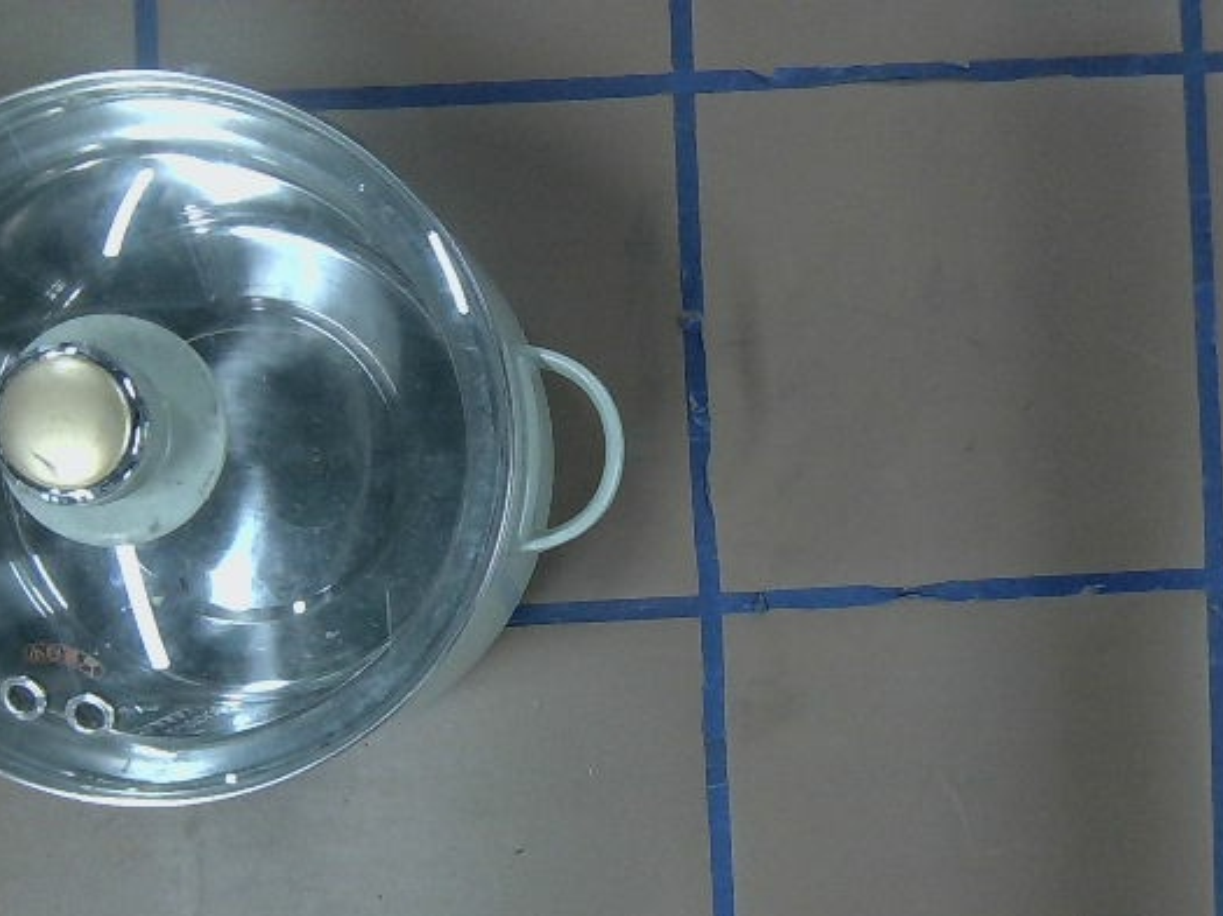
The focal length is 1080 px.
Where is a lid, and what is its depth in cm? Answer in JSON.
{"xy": [315, 583], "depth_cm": 43.3}
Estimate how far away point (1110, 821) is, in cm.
50.5
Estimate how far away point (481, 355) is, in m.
0.37
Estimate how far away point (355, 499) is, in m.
0.44
